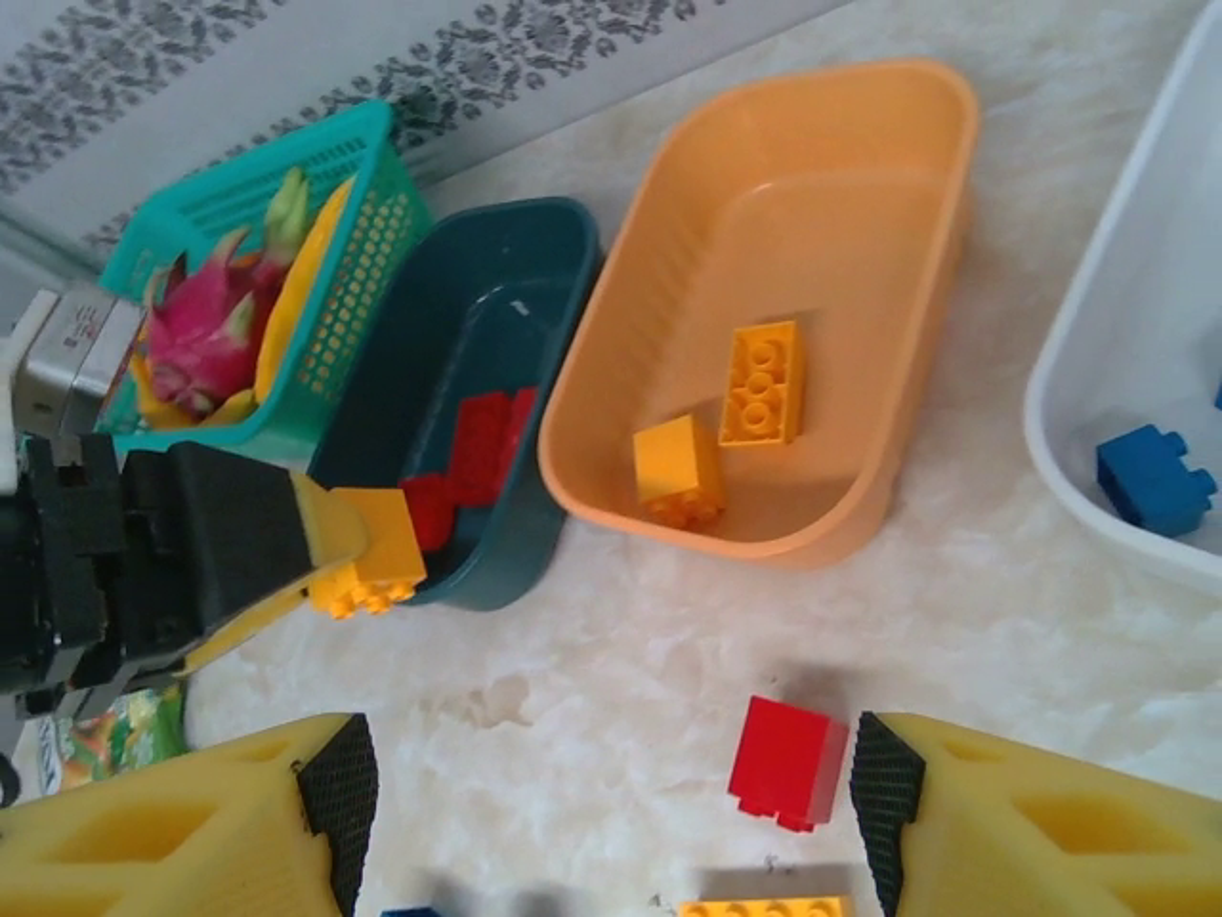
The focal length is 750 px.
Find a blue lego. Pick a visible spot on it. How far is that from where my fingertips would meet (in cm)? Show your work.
Where the fingertips would meet: pixel (616, 750), depth ≈ 9.3 cm
Blue lego: pixel (1142, 476), depth ≈ 25.5 cm
Forward = object depth − fingertip depth = 25.5 − 9.3 = 16.2 cm
Right of the fingertips ≈ 18.1 cm
Down from the fingertips ≈ -3.2 cm
Distance = √(forward² + right² + down²) = √(16.2² + 18.1² + (-3.2)²) = 24.5 cm
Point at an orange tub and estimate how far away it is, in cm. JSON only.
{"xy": [804, 201], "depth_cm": 41.6}
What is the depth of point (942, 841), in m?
0.071
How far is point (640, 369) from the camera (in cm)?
40.7
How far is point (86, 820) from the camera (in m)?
0.065
